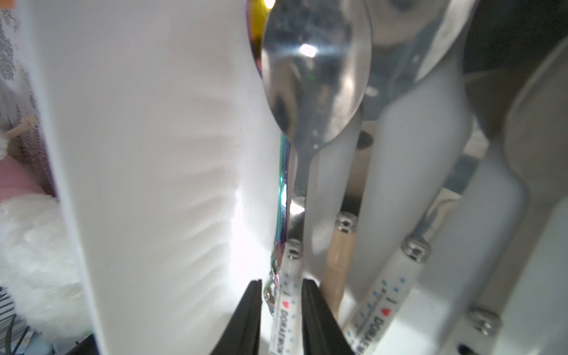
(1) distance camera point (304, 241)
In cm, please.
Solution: 9.8cm
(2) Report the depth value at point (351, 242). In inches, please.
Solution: 3.3in
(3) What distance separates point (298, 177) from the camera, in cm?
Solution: 8.1cm
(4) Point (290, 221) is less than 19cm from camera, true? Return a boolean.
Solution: true
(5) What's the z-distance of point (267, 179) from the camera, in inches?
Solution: 3.9in
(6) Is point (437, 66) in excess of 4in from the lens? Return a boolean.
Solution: false
